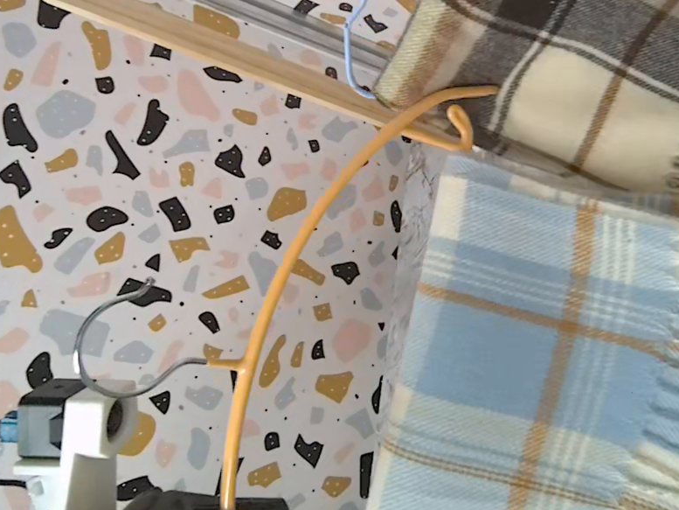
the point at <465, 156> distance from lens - 0.38 m
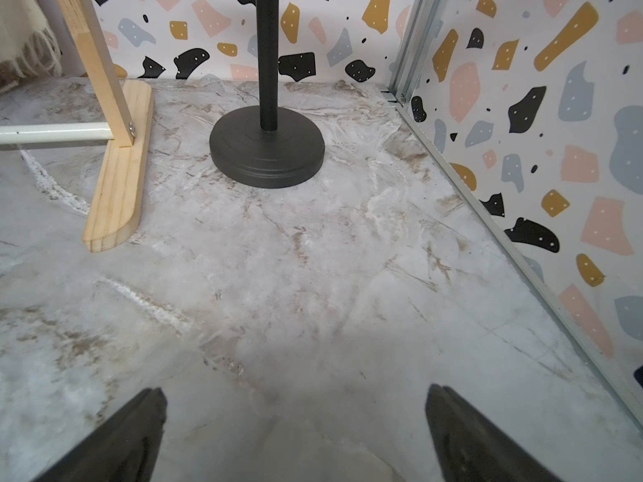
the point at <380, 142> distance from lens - 0.32 m
